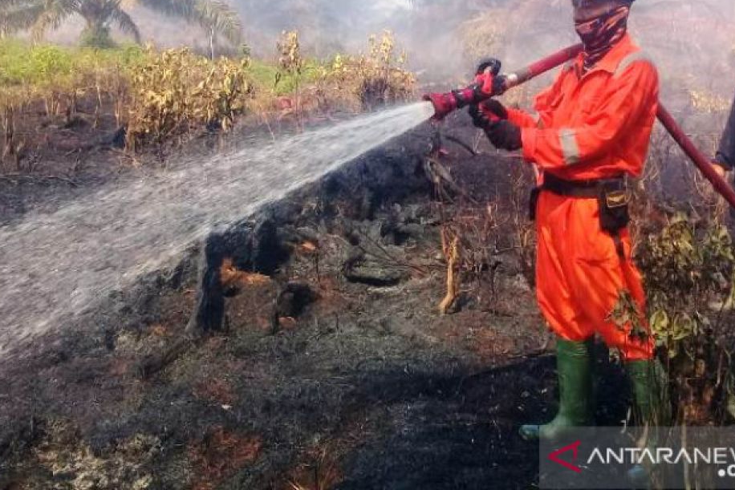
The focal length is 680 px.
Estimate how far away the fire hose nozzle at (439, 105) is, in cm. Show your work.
Opposite edges: (424, 100), (454, 91)
True size: about 11.7 cm
Size in pixels = sqrt((454 - 424)^2 + (100 - 91)^2) = 31 px
Depth = focal length * true size / size in pixels = 680 * 11.7 / 31 = 256.6 cm
